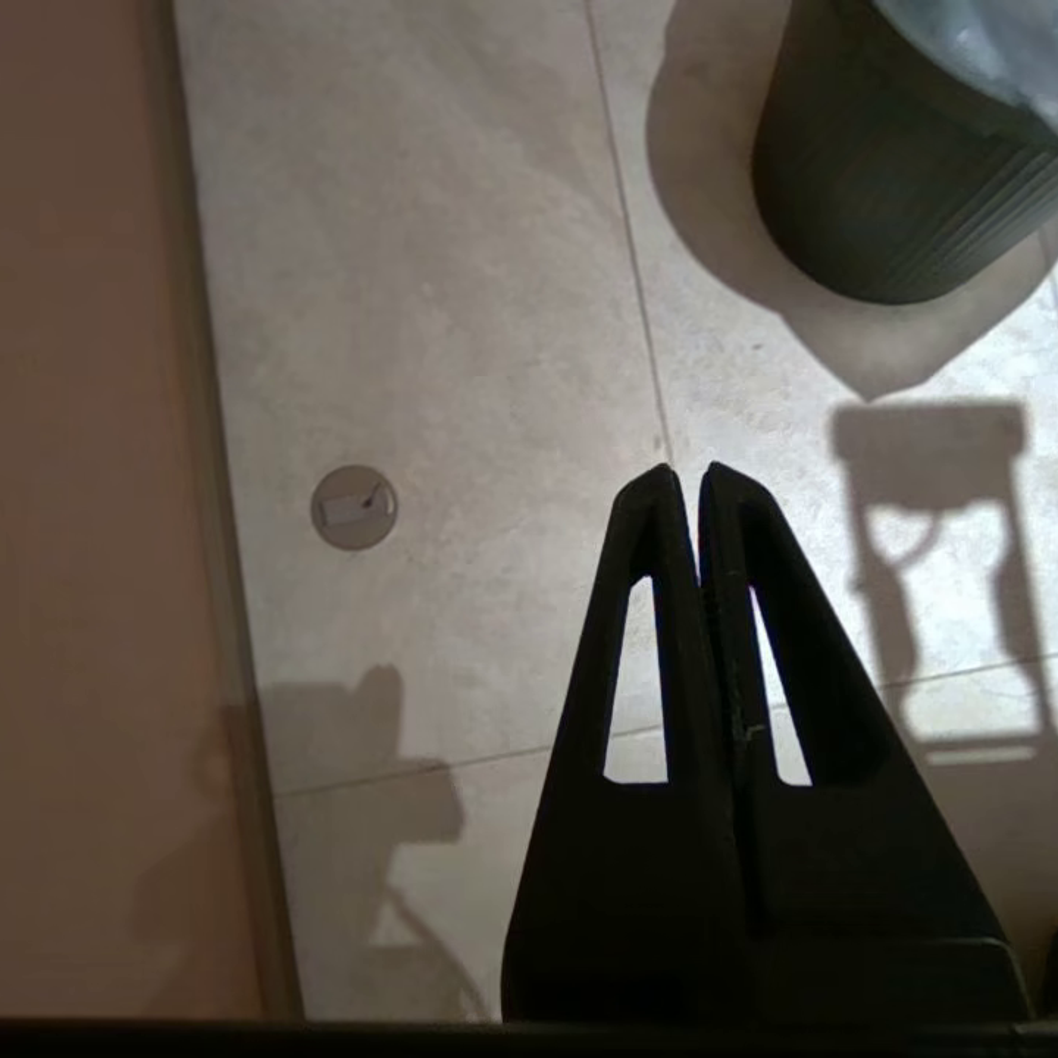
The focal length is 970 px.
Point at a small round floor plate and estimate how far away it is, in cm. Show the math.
Position in the image: (351, 501)
Edges: (312, 508), (396, 508)
Span in pixels = 396 - 312 = 84 px
Real span ≈ 5.7 cm
Distance = focal length × real span / span in pixels = 970 × 5.7 / 84 = 65.8 cm
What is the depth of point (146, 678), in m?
0.492
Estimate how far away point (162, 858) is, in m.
0.481
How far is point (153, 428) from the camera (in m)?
0.551
